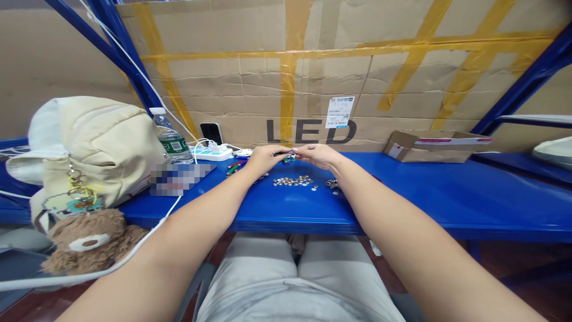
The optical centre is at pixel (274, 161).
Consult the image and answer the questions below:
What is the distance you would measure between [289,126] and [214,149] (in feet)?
0.966

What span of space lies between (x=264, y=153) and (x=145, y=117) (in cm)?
31.3

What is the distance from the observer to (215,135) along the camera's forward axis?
0.590m

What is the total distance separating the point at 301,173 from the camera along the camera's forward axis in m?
0.401

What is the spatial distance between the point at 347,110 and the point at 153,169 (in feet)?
2.093

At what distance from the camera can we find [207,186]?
1.150ft

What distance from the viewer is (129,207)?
0.280 m

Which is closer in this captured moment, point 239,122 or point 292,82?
point 292,82

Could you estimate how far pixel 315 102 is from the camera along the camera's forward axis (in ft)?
1.522

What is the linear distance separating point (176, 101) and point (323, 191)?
1.971 ft

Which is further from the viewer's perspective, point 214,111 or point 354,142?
point 354,142

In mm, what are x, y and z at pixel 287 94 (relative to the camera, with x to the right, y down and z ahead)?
(41, -285, 452)

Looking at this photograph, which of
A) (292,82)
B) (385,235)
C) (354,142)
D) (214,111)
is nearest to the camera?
(385,235)

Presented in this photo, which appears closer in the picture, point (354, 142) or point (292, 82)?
point (292, 82)

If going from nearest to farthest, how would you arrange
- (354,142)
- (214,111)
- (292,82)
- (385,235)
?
(385,235) → (292,82) → (214,111) → (354,142)

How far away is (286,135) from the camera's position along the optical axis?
21.48 inches

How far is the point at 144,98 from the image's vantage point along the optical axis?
45.5cm

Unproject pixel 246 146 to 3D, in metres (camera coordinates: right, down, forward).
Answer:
(-0.119, -0.084, 0.589)

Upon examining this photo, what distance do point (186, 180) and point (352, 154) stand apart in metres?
0.667

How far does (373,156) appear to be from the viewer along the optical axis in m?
0.571

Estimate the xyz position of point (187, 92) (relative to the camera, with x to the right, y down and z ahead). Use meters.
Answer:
(-0.284, -0.297, 0.458)

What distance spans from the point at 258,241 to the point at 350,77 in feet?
2.309

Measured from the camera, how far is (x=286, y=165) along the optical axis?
46.8cm
